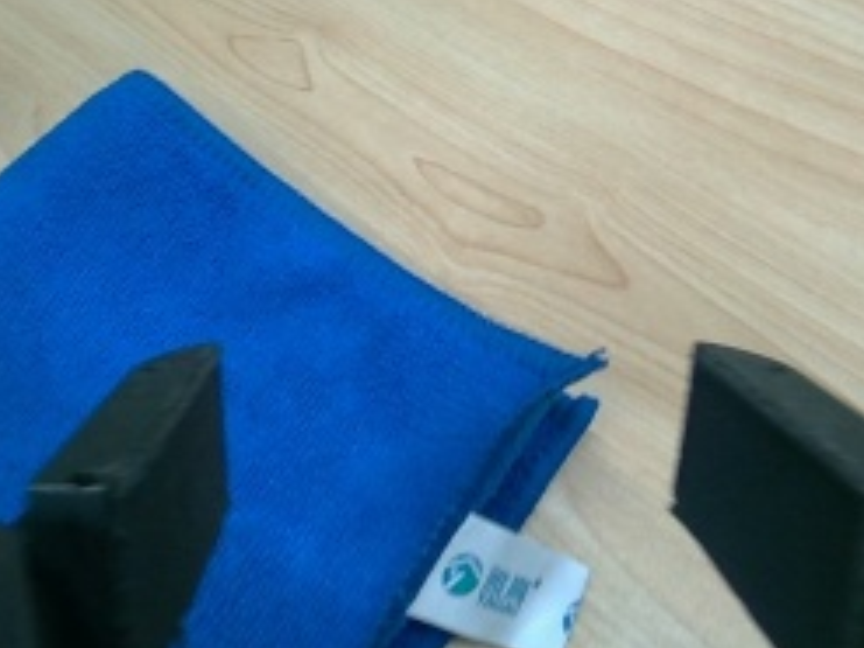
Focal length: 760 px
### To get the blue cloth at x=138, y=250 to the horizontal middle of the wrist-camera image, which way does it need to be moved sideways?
right

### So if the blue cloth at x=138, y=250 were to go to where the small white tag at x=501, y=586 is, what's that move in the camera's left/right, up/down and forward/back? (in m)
right: 0.08; down: 0.07; back: 0.04

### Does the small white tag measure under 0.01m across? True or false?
false

